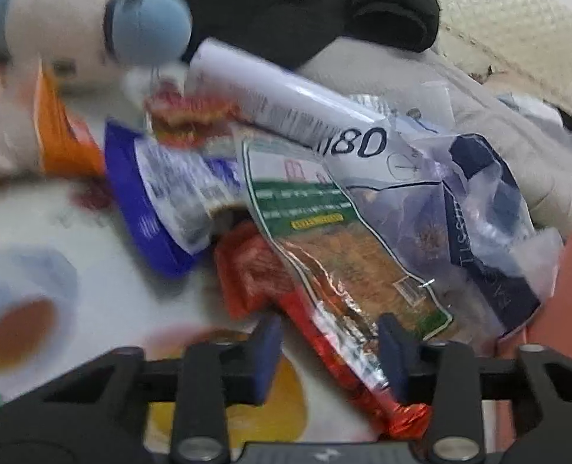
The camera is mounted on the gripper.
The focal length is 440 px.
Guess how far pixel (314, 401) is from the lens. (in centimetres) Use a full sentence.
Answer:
Pixel (314, 401) is at a depth of 20.1 centimetres.
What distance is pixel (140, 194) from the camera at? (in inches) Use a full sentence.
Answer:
Looking through the camera, pixel (140, 194) is about 9.3 inches away.
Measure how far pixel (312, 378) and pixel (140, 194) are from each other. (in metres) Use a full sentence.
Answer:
The straight-line distance between pixel (312, 378) and pixel (140, 194) is 0.136 metres.
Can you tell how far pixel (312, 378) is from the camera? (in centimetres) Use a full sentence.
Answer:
The camera sees pixel (312, 378) at a depth of 21.2 centimetres.
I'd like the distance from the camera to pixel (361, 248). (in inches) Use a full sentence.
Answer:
Pixel (361, 248) lies at roughly 10.2 inches from the camera.
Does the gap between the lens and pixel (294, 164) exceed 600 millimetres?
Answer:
nope
